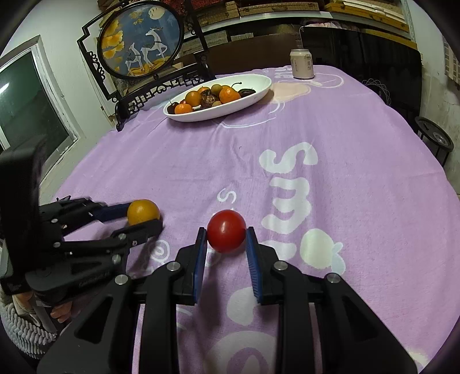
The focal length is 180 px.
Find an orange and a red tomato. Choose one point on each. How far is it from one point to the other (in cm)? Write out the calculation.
Orange: at (143, 212), depth ~ 16.0 cm
Red tomato: at (226, 234), depth ~ 11.6 cm
Difference across the image ~ 8.3 cm
Depth difference = 16.0 - 11.6 = 4.4 cm
Straight-line distance = sqrt(difference across the image**2 + depth difference**2) = sqrt(8.3**2 + 4.4**2) = 9.4 cm
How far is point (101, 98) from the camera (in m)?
1.087
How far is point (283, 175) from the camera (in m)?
0.178
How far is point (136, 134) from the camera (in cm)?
39.9
